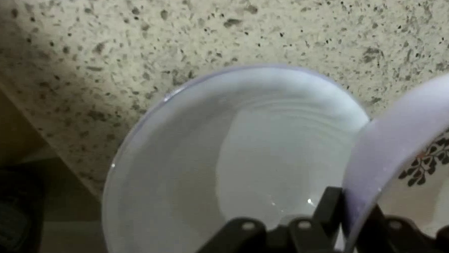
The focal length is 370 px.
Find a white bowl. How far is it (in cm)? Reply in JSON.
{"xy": [236, 151], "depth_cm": 25.0}
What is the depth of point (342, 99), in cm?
22.7
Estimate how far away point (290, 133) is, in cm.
25.4
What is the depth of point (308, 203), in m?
0.283
